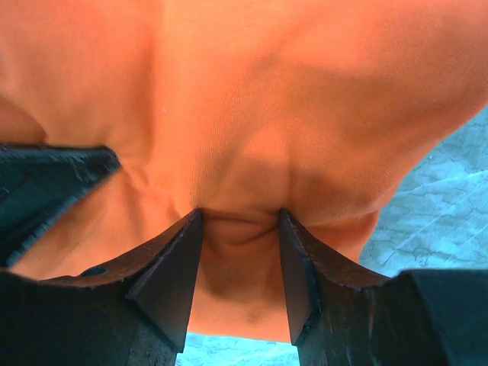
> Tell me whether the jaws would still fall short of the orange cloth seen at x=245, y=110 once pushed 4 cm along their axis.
No
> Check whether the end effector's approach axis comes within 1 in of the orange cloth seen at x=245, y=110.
No
